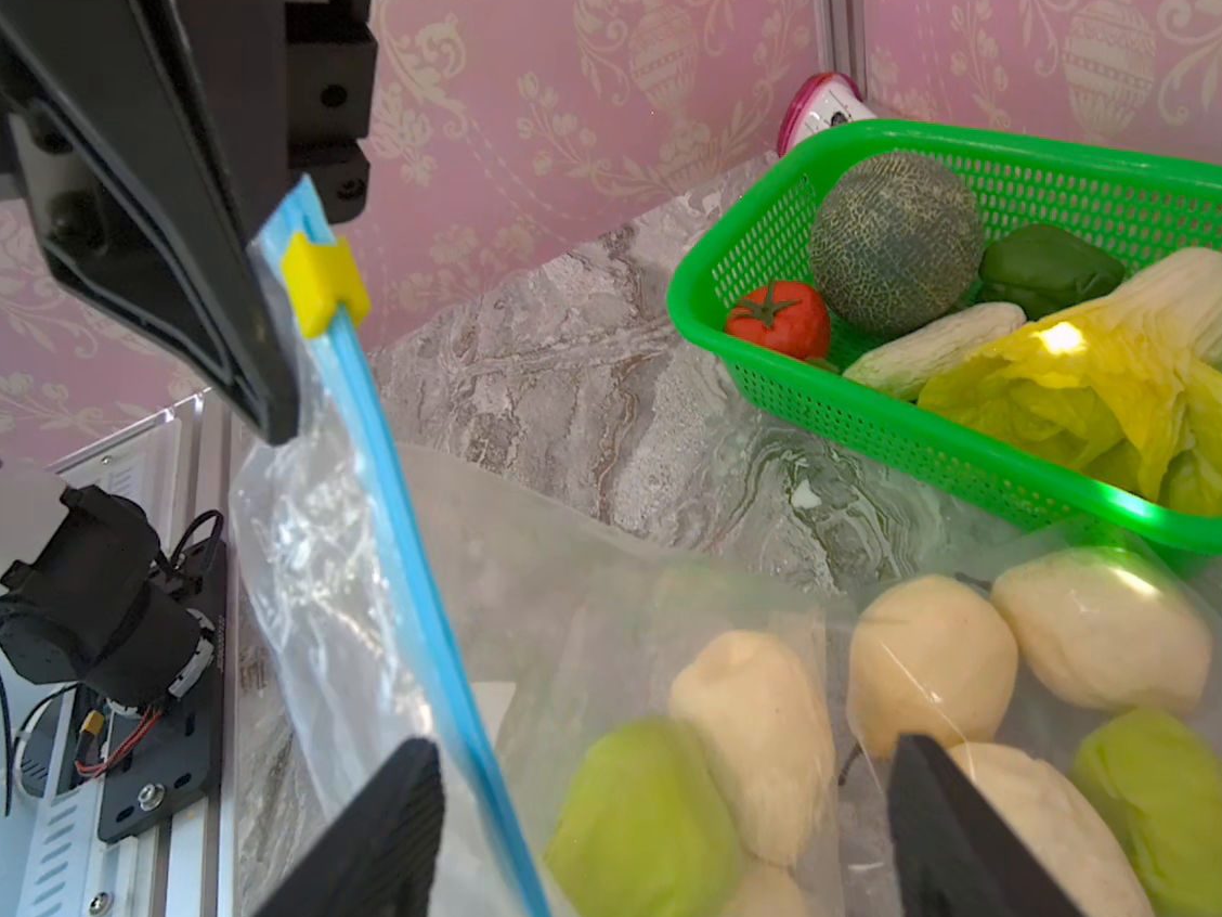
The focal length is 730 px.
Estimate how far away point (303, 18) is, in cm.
17.0
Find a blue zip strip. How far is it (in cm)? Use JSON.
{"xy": [300, 217], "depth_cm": 11.7}
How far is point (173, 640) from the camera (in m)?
0.482
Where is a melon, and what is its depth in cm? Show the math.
Pixel: (899, 217)
Endpoints: (831, 192), (961, 296)
Size in pixels = sqrt((961 - 831)^2 + (296 - 192)^2) = 166 px
Real size ≈ 10.9 cm
Distance = focal length * real size / size in pixels = 730 * 10.9 / 166 = 47.9 cm
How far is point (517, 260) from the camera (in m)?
0.816
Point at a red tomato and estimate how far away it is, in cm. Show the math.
Pixel: (783, 320)
Endpoints: (739, 300), (830, 331)
Size in pixels = sqrt((830 - 739)^2 + (331 - 300)^2) = 96 px
Real size ≈ 6.7 cm
Distance = focal length * real size / size in pixels = 730 * 6.7 / 96 = 50.9 cm
